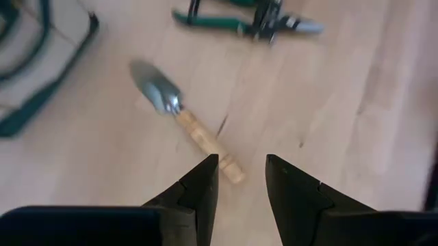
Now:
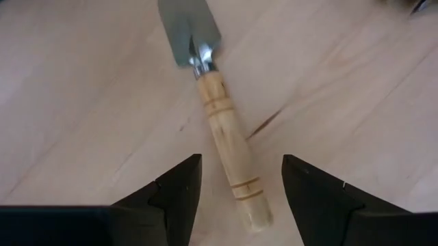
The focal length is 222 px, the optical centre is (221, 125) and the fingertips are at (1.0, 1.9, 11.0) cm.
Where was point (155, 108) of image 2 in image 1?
[156, 142]
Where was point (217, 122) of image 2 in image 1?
[196, 134]
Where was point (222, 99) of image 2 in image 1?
[194, 122]
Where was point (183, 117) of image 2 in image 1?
[174, 140]
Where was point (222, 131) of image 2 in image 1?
[200, 138]
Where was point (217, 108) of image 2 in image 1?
[192, 127]
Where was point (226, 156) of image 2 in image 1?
[208, 148]
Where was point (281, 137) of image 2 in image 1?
[234, 130]
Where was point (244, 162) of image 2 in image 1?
[219, 148]
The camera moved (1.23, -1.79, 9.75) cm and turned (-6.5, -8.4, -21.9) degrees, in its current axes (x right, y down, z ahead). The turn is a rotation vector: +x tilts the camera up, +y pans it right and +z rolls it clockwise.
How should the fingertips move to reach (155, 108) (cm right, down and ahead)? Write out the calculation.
Same point in image 1: (156, 142)
Lens distortion: small
Corrected for the turn = (156, 142) rotated by (6.5, 8.4, 21.9) degrees = (192, 98)
Parallax in x = 192 - 155 = 37 px
Pixels from centre = 192 - 221 = -29 px
Depth = (focal length * move right - pixels from centre * move ahead) / parallax = (222 * 1.23 - (-29) * 9.75) / 37 = (273.06 - (-282.75)) / 37 = 555.81 / 37 = 15.0 cm
Right of the camera = (x - centre x) * depth / focal length = (155 - 221) * 15.0 / 222 = -4.5 cm
Down from the camera = (y - centre y) * depth / focal length = (108 - 125) * 15.0 / 222 = -1.1 cm
From the fingertips = (right, down, depth) - fingertips = (-4.5, -1.1, 15.0) - (1.0, 1.9, 11.0) = (-5.5, -3.0, 4.0) cm
Would closing now pinch that exact spot? no
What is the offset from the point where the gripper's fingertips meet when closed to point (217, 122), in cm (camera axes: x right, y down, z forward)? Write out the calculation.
Same point in image 1: (196, 134)
Lens distortion: small
Corrected for the turn = (196, 134) rotated by (6.5, 8.4, 21.9) degrees = (231, 106)
Parallax in y = 106 - 122 = -16 px
Pixels from centre = 106 - 125 = -19 px
Depth = (focal length * move down - pixels from centre * move ahead) / parallax = (222 * (-1.79) - (-19) * 9.75) / (-16) = (-397.38 - (-185.25)) / (-16) = -212.13 / (-16) = 13.3 cm
Right of the camera = (x - centre x) * depth / focal length = (217 - 221) * 13.3 / 222 = -0.2 cm
Down from the camera = (y - centre y) * depth / focal length = (122 - 125) * 13.3 / 222 = -0.2 cm
From the fingertips = (right, down, depth) - fingertips = (-0.2, -0.2, 13.3) - (1.0, 1.9, 11.0) = (-1.2, -2.1, 2.3) cm
Would closing now pinch that exact spot? no
